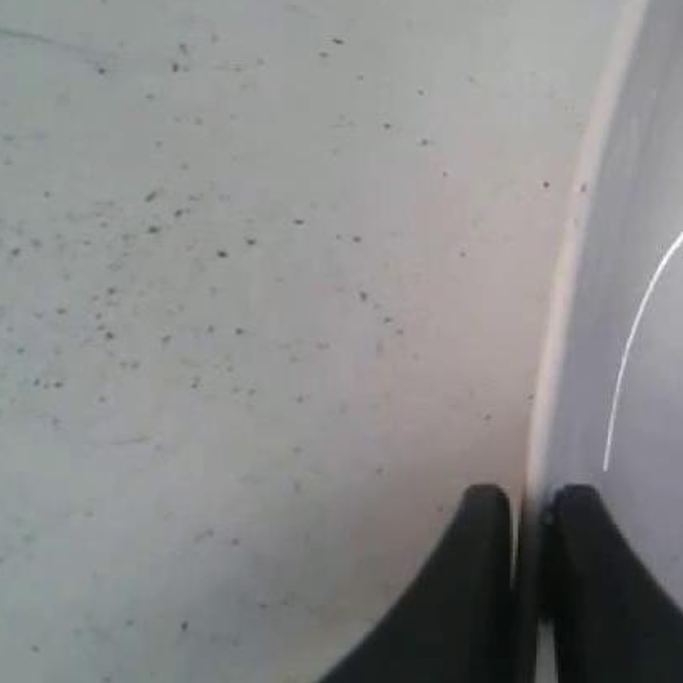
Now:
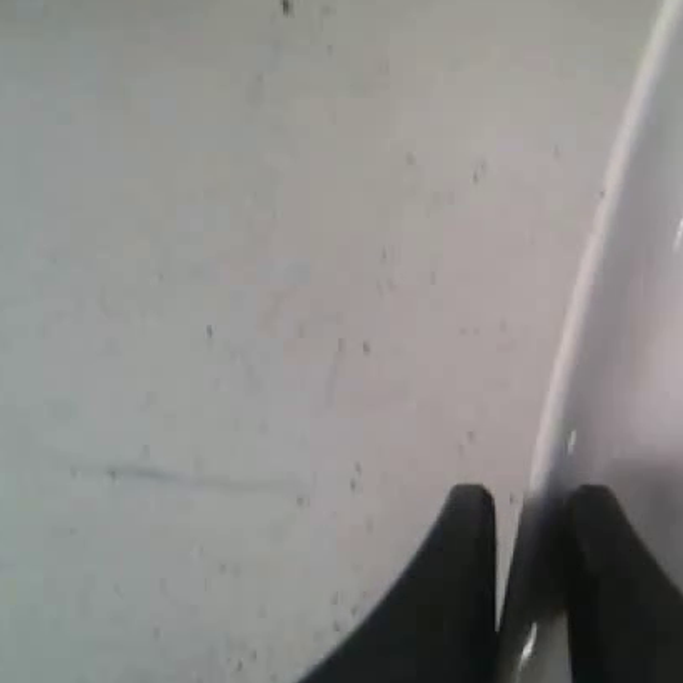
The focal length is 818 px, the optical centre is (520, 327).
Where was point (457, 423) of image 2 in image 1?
[312, 26]
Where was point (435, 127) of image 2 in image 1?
out of view
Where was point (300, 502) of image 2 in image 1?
[90, 78]
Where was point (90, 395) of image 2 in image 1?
out of view
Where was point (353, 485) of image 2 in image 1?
[168, 73]
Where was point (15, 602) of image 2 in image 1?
out of view
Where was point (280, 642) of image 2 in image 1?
[63, 248]
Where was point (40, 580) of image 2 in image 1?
out of view
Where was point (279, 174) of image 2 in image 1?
out of view
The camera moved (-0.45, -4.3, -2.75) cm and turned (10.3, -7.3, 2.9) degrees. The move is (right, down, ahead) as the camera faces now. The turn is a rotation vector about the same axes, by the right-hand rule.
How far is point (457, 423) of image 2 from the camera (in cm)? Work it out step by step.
Same point in image 1: (312, 26)
Lens distortion: small
With the camera's turn undone = (312, 26) rotated by (-10.3, 7.3, -2.9) degrees = (417, 197)
Parallax in y = 197 - 423 = -226 px
Pixels from centre = 197 - 327 = -130 px
Depth = (focal length * move down - pixels from centre * move ahead) / parallax = (818 * (-4.3) - (-130) * (-2.75)) / (-226) = (-3517.4 - 357.5) / (-226) = -3874.9 / (-226) = 17.1 cm
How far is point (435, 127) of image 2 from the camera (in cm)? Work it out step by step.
Same point in image 1: out of view, so can't triangulate
Depth by eye: about 18.8 cm
